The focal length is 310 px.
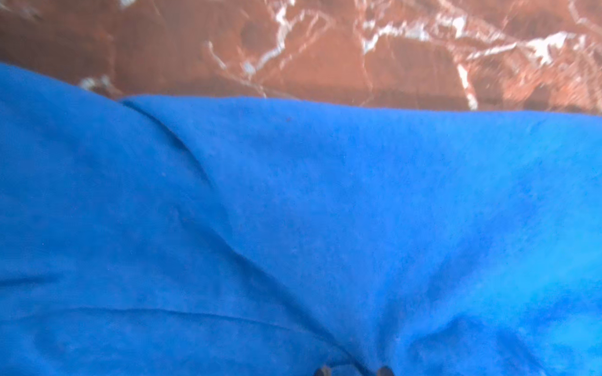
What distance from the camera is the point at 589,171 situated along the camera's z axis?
0.10 meters

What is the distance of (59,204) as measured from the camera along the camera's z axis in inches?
4.31

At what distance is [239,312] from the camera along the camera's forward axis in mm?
105

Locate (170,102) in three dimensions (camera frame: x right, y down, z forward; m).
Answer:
(-0.040, -0.025, 0.108)

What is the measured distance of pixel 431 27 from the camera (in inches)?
4.90

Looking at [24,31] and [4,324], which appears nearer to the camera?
[4,324]

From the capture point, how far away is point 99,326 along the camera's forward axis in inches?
4.22

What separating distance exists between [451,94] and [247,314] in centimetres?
11.2

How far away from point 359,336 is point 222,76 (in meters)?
0.10

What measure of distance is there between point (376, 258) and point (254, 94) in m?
0.07

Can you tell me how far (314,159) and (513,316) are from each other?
90mm

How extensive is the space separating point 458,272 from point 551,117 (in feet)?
0.22

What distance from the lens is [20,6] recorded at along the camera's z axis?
0.13 metres

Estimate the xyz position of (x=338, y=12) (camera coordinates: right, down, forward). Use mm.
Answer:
(16, -65, 126)

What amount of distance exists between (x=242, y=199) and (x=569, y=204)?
118mm

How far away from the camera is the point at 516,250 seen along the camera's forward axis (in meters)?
0.10

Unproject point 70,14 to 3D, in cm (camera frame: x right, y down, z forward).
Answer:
(-8.0, -5.7, 13.0)

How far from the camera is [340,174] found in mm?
104

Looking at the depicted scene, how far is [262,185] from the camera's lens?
0.10 meters
